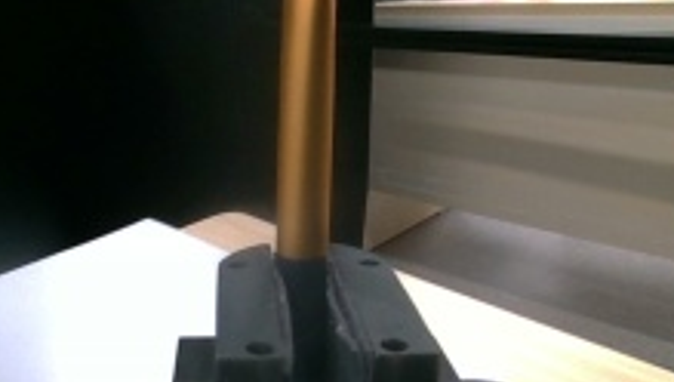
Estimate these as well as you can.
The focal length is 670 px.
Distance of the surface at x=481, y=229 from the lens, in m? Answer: 2.16 m
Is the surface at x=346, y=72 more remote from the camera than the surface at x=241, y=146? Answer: no
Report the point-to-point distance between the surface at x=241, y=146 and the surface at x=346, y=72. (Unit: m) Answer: 0.35 m
